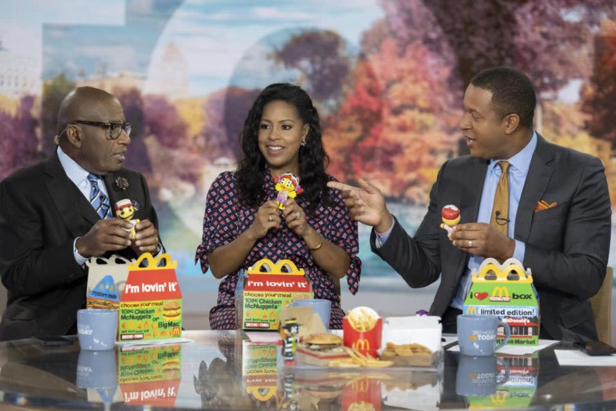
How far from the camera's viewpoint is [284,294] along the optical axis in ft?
16.8

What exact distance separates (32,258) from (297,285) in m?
1.15

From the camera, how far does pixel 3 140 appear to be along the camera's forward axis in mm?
13859

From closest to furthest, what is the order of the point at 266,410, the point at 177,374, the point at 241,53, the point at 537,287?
the point at 266,410 < the point at 177,374 < the point at 537,287 < the point at 241,53

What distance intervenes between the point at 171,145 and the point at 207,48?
88 cm

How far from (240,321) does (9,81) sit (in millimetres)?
8949

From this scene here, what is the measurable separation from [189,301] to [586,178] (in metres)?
7.77

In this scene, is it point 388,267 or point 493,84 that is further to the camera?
point 388,267

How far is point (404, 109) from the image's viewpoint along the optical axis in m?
14.2

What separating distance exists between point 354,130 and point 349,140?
9 centimetres

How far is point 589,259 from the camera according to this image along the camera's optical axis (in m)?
5.77

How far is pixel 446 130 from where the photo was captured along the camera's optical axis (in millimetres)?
14203

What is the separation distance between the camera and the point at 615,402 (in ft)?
10.7

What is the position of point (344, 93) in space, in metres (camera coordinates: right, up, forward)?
(0.31, 0.96, 14.10)

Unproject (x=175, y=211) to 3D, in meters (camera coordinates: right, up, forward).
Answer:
(-1.13, -0.05, 14.08)

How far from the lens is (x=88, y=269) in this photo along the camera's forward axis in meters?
5.86

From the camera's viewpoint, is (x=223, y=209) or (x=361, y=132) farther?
(x=361, y=132)

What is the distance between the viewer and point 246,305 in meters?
5.07

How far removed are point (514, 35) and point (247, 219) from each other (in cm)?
825

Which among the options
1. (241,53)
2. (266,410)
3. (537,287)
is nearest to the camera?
(266,410)

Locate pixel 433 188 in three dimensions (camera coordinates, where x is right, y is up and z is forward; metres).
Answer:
(0.51, 0.07, 6.73)

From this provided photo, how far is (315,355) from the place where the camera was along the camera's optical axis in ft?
12.3

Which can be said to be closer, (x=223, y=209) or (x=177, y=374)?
(x=177, y=374)
